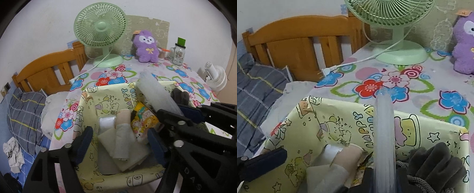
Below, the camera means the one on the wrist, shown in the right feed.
In this photo, of point (270,157) and the grey glove near (436,165), the more distant one is point (270,157).
The z-distance from the camera to the tall packet near (384,151) is 10.7 cm.
Point (337,174) lies at roughly 16.9 cm from the camera.
The camera is separated from point (314,83) by 57.4 cm.
In this image, the depth of point (460,55) is roughly 38.5 cm.
From the viewpoint of this photo, point (294,43) is 79.2 cm away.
Out of point (464,140) and point (431,79), the one further from the camera is point (431,79).
The straight-line distance between point (460,55) and the grey glove near (436,165) is 40.3 cm.
